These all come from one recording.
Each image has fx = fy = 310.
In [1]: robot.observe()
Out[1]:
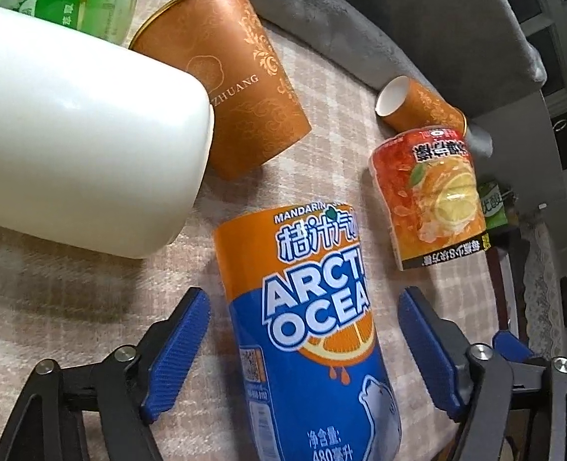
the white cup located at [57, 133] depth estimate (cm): 6
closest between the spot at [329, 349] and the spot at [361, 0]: spot at [329, 349]
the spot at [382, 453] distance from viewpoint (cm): 9
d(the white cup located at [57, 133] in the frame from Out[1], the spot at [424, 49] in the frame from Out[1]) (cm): 38
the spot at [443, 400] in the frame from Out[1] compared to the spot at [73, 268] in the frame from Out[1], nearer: spot at [443, 400] in the frame from Out[1]
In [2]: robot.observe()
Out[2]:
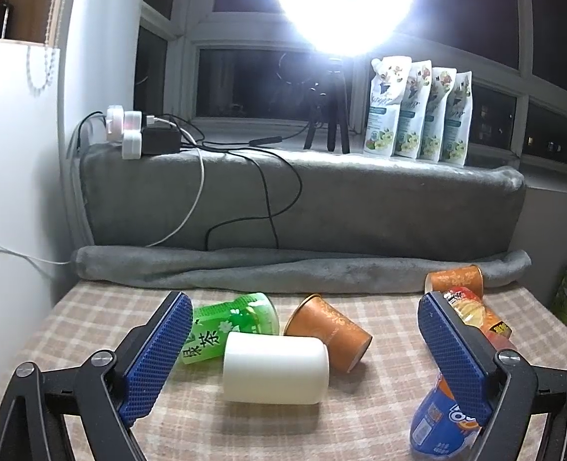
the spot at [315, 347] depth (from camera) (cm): 28
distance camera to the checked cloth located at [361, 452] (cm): 22
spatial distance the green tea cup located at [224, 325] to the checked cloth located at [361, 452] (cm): 19
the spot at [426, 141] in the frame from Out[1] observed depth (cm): 19
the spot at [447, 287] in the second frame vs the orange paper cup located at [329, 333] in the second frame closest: orange paper cup located at [329, 333] in the second frame
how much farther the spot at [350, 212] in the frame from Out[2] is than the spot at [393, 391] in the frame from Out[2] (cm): 18
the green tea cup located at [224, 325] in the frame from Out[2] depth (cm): 32
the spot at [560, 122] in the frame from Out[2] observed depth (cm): 113
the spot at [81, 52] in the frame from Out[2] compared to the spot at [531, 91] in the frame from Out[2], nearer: spot at [81, 52] in the frame from Out[2]
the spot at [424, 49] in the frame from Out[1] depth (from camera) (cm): 29
